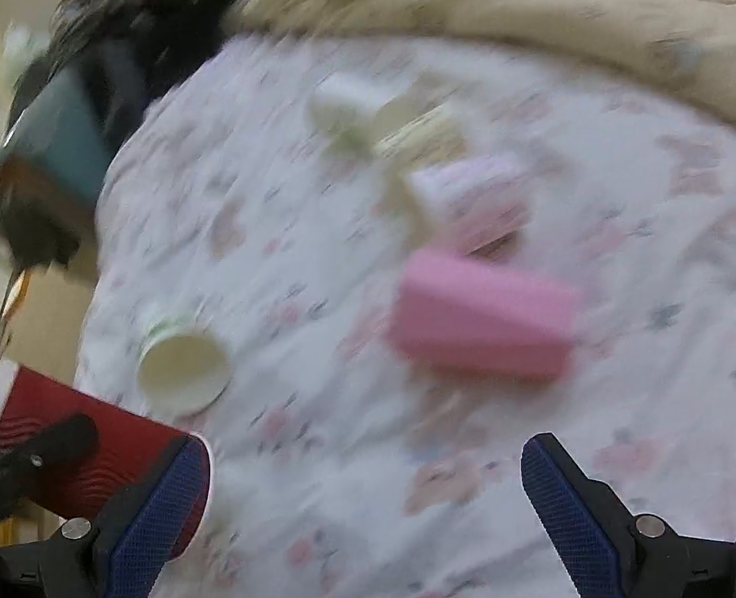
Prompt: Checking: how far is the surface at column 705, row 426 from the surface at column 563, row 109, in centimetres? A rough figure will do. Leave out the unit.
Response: 27

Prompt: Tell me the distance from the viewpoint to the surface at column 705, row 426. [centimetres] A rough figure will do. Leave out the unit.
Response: 17

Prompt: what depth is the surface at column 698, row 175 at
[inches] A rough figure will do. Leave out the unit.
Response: 9

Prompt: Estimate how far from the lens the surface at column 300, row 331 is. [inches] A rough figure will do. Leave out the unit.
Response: 12

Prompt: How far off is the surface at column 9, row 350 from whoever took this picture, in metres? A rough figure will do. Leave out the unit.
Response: 1.70

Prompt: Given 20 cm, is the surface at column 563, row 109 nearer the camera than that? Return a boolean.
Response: False

